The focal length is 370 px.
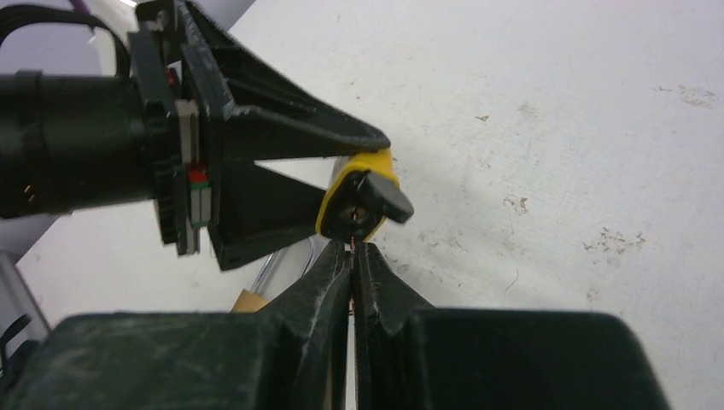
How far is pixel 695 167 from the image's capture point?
263 mm

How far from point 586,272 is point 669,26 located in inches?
9.63

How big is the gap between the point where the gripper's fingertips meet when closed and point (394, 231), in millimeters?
175

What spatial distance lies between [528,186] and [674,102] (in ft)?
0.43

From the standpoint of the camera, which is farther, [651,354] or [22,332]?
[22,332]

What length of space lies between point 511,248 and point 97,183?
0.26 meters

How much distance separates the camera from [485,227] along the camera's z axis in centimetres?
29.6

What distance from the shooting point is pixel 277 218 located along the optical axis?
192mm

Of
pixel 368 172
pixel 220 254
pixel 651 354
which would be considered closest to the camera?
pixel 368 172

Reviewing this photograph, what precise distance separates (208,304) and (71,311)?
0.632 ft

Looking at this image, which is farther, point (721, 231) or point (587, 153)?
point (587, 153)

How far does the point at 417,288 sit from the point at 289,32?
16.25 inches

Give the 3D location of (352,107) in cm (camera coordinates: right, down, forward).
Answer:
(-0.8, -10.7, 41.1)

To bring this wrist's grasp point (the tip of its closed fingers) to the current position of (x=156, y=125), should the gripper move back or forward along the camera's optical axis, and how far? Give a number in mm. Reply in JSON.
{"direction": "back", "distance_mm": 21}

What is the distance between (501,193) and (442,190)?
0.05 metres

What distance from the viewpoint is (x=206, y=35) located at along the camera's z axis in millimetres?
175

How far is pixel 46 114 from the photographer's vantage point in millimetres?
134

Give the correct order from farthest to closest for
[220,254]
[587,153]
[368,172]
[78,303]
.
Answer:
[78,303]
[587,153]
[220,254]
[368,172]

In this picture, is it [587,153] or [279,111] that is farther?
[587,153]

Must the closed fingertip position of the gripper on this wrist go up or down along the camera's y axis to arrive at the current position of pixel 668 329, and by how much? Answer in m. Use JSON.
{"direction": "down", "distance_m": 0.059}

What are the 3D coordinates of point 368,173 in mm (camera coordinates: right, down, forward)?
(4, -13, 161)

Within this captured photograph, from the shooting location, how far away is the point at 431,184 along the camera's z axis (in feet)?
1.09

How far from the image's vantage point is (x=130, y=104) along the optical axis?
0.15 m

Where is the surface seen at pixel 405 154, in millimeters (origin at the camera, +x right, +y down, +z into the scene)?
(44, -48, 356)

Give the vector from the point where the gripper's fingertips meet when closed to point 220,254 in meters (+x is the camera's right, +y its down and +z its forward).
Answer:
(-0.065, 0.007, 0.032)

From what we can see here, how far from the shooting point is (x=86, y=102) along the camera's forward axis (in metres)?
0.14

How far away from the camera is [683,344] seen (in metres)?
0.22
